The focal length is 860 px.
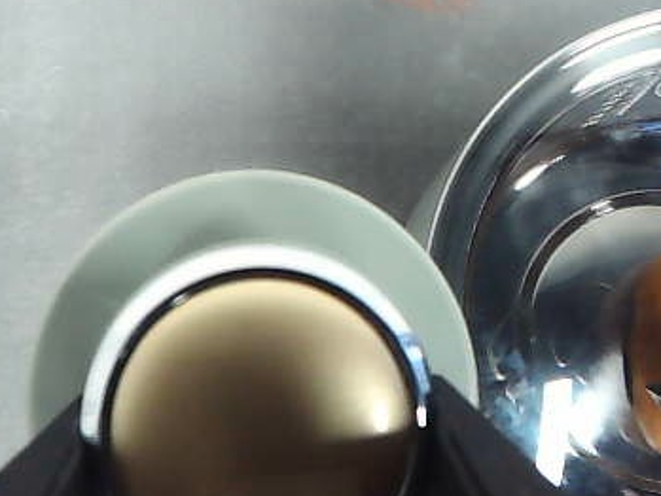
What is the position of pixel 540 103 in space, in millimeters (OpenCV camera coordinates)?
(80, -56, 333)

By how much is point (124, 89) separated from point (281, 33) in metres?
0.096

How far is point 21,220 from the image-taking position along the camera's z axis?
0.468 meters

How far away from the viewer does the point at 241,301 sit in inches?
4.18

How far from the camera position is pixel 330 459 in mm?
107

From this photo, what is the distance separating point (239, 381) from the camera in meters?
0.106

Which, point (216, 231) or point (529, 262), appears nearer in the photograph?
point (216, 231)

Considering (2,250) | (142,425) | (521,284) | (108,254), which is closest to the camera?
(142,425)

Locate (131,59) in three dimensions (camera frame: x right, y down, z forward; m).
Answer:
(-0.115, -0.109, 0.485)

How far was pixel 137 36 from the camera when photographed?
1.600 ft

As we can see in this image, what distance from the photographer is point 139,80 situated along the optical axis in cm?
48.3

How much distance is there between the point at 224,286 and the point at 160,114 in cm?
38.9

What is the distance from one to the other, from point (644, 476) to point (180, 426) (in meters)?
0.320

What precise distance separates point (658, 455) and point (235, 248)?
0.326 meters

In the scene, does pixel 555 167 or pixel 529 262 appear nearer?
pixel 555 167

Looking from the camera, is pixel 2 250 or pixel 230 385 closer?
pixel 230 385

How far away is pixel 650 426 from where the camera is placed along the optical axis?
0.379 meters

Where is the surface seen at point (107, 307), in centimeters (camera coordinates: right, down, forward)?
(-3.2, 0.9, 12.3)

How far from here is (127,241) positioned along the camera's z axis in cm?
12.5

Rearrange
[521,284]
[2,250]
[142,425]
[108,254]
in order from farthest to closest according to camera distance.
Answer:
[2,250]
[521,284]
[108,254]
[142,425]

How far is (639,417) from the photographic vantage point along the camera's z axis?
1.259 ft

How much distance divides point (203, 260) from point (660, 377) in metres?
0.301

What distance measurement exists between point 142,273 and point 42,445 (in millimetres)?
28
